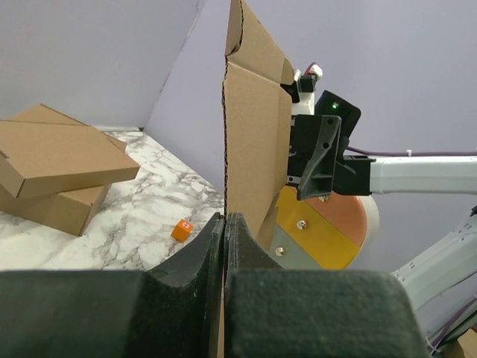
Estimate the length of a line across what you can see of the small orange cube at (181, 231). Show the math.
True span: about 3.9 cm
Endpoints: (176, 239), (188, 221)
Span in pixels = sqrt((188 - 176)^2 + (239 - 221)^2) = 22 px
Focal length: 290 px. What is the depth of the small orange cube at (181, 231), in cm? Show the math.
Depth = focal length * true span / span in pixels = 290 * 3.9 / 22 = 51.4 cm
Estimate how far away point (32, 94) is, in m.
0.591
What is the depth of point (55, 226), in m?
0.423
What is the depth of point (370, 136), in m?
0.747
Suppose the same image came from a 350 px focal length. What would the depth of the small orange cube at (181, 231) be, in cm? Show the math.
Depth = focal length * true span / span in pixels = 350 * 3.9 / 22 = 62.0 cm
